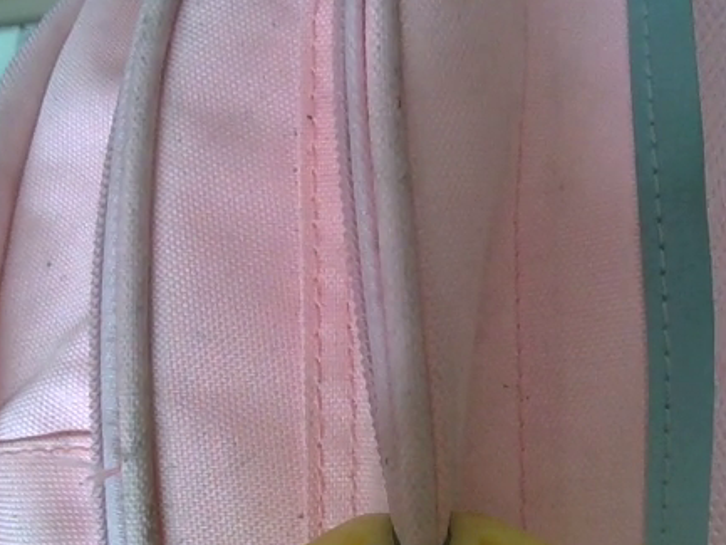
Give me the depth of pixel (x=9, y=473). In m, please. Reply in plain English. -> Pixel (x=9, y=473) has a depth from the camera of 0.117 m.
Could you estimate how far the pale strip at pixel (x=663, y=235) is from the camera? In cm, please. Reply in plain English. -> Seen from the camera, the pale strip at pixel (x=663, y=235) lies at a depth of 9.3 cm.
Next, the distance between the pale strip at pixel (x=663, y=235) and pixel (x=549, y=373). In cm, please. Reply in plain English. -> The real-world distance between the pale strip at pixel (x=663, y=235) and pixel (x=549, y=373) is approximately 2.6 cm.
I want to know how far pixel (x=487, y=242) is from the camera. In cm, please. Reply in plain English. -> Pixel (x=487, y=242) has a depth from the camera of 9.8 cm.
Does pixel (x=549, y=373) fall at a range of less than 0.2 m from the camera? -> Yes
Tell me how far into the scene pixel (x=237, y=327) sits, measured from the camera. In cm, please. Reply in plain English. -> The depth of pixel (x=237, y=327) is 10.5 cm.
